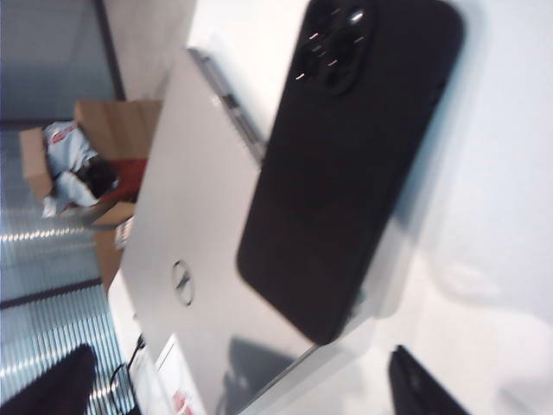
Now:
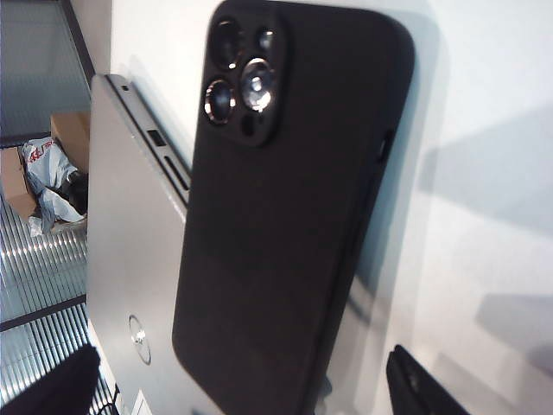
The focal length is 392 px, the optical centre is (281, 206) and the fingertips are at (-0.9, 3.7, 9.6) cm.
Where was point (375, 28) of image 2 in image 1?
[441, 9]
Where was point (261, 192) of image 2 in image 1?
[335, 130]
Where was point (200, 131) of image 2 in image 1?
[287, 86]
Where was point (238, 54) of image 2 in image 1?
[332, 26]
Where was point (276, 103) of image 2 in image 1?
[359, 61]
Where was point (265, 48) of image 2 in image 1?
[355, 22]
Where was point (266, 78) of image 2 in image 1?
[352, 44]
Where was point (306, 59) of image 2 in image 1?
[386, 30]
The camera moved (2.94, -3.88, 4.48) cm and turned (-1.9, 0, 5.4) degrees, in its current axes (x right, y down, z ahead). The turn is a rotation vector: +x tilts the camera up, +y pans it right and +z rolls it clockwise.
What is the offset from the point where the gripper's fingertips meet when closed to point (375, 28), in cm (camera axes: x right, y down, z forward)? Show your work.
In image 1: (441, 9)
Lens distortion: small
With the camera's turn undone = (441, 9) rotated by (1.9, 0, -5.4) degrees = (424, -22)
Shift in y = -22 - 28 = -50 px
Pixels from centre = -22 - 206 = -228 px
Depth = (focal length * move down - pixels from centre * move ahead) / shift = (392 * (-3.88) - (-228) * 4.48) / (-50) = (-1520.96 - (-1021.44)) / (-50) = -499.52 / (-50) = 10.0 cm
Right of the camera = (x - centre x) * depth / focal length = (375 - 281) * 10.0 / 392 = 2.4 cm
Down from the camera = (y - centre y) * depth / focal length = (28 - 206) * 10.0 / 392 = -4.5 cm
From the fingertips = (right, down, depth) - fingertips = (2.4, -4.5, 10.0) - (-0.9, 3.7, 9.6) = (3.3, -8.2, 0.4) cm
Would the fingertips close on that exact spot? no
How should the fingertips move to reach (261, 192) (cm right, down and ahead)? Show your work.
In image 1: (335, 130)
Lens distortion: small
With the camera's turn undone = (335, 130) rotated by (1.9, 0, -5.4) degrees = (327, 112)
Shift in y = 112 - 192 = -80 px
Pixels from centre = 112 - 206 = -94 px
Depth = (focal length * move down - pixels from centre * move ahead) / shift = (392 * (-3.88) - (-94) * 4.48) / (-80) = (-1520.96 - (-421.12)) / (-80) = -1099.84 / (-80) = 13.7 cm
Right of the camera = (x - centre x) * depth / focal length = (261 - 281) * 13.7 / 392 = -0.7 cm
Down from the camera = (y - centre y) * depth / focal length = (192 - 206) * 13.7 / 392 = -0.5 cm
From the fingertips = (right, down, depth) - fingertips = (-0.7, -0.5, 13.7) - (-0.9, 3.7, 9.6) = (0.2, -4.2, 4.1) cm
Would the fingertips close on that exact spot? no
